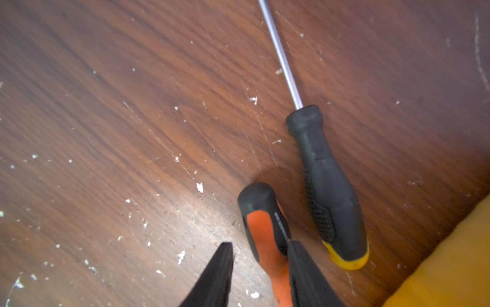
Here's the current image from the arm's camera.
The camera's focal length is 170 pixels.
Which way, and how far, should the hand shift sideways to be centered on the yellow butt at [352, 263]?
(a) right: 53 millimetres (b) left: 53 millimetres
a
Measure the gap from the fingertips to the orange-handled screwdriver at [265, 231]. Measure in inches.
0.5 inches
